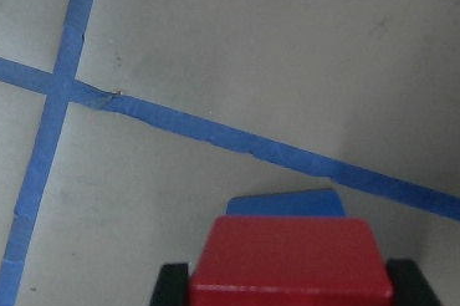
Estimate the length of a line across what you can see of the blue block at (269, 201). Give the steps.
Actual size ≈ 4.8 cm
Edges: (229, 201), (341, 202)
Size in pixels = sqrt((341 - 229)^2 + (202 - 201)^2) = 112 px
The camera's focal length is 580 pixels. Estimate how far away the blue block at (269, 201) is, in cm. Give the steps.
Depth = focal length * actual size / size in pixels = 580 * 4.8 / 112 = 24.9 cm
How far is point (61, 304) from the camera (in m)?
0.264
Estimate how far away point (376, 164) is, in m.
0.248
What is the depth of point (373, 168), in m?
0.249
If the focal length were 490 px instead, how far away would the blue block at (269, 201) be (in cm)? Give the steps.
Depth = focal length * actual size / size in pixels = 490 * 4.8 / 112 = 21.0 cm
